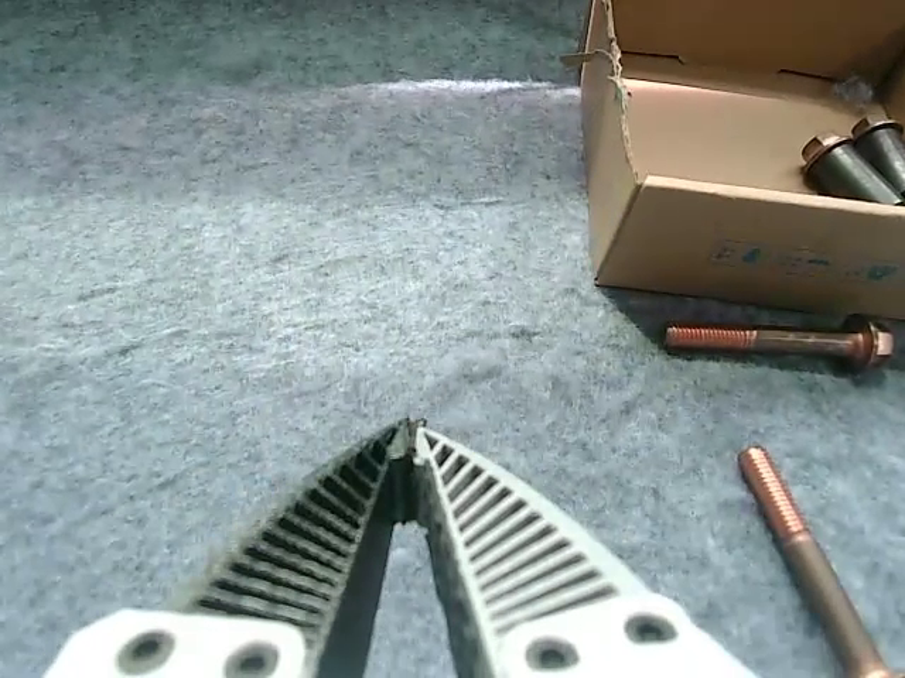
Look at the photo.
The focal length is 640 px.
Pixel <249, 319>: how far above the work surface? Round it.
It's 0.00 metres up.
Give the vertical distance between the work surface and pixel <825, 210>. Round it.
Its height is 0.05 metres.
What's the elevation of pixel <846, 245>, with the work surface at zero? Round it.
Its height is 0.04 metres.
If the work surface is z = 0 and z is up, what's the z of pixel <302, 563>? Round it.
Its height is 0.09 metres.
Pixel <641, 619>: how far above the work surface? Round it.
Its height is 0.10 metres.
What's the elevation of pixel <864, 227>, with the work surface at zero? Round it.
Its height is 0.05 metres.
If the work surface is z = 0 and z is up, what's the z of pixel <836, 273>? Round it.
Its height is 0.02 metres.
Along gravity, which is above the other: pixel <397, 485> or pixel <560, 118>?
Pixel <397, 485> is higher.
